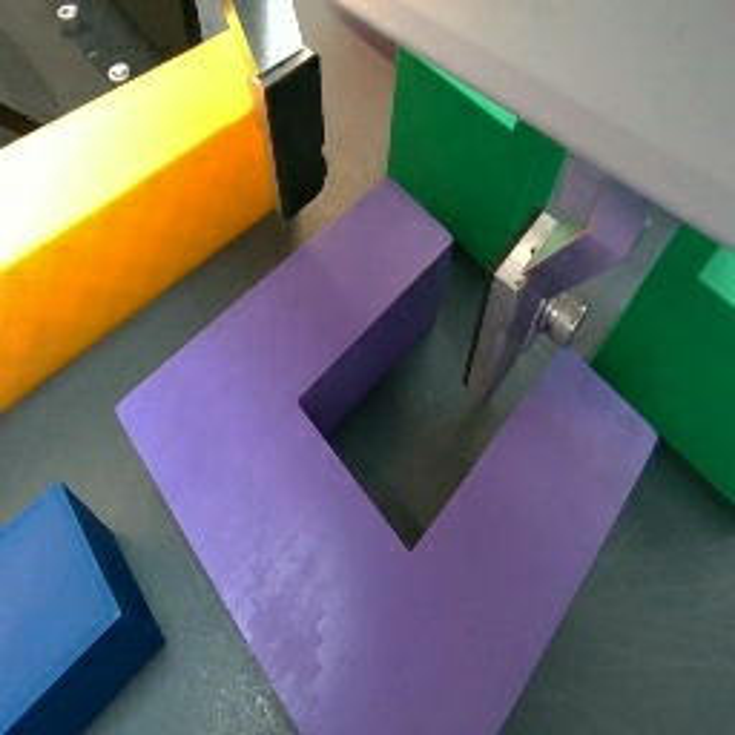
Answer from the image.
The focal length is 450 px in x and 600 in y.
The camera's distance to the spot at (119,701) comes out to 11.2cm.
The camera sees the spot at (119,363) at a depth of 15.2cm.
The range from the camera to the spot at (394,61) is 23.3cm.
Along the camera's viewing axis, the spot at (279,627) is 9.3cm out.
Judging by eye, the spot at (440,704) is 8.9cm from the camera.
The distance between the lens and the spot at (383,604) is 9.6cm.
Seen from the camera, the spot at (722,429) lies at a depth of 13.3cm.
